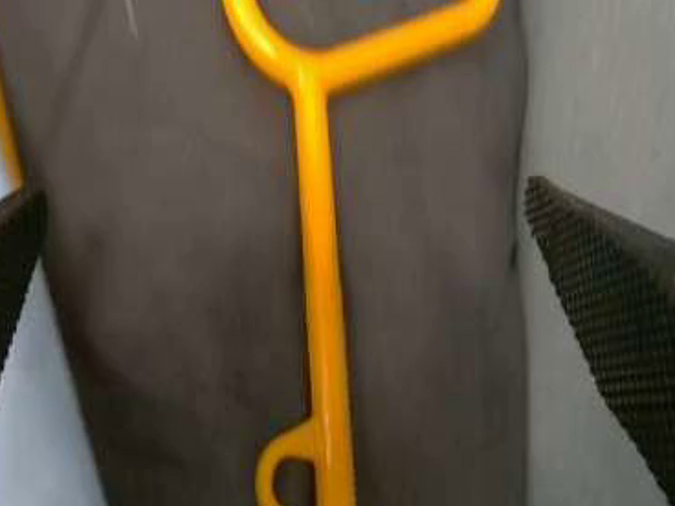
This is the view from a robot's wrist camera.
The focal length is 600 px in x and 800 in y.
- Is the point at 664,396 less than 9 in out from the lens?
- Yep.
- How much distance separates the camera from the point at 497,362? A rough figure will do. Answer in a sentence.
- From where the picture was taken, the point at 497,362 is about 8 in away.
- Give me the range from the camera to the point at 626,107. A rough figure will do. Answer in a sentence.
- The camera is separated from the point at 626,107 by 7 in.
